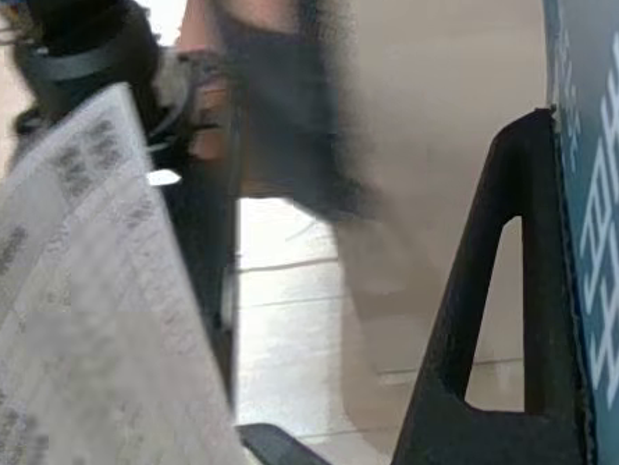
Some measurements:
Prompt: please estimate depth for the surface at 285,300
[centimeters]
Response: 122.6

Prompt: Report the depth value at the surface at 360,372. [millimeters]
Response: 1109

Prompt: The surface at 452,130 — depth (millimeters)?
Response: 802

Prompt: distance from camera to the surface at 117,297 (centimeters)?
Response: 33.5

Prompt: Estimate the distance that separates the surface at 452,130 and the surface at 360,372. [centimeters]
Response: 40.8

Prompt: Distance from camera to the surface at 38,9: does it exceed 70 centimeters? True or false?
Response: false

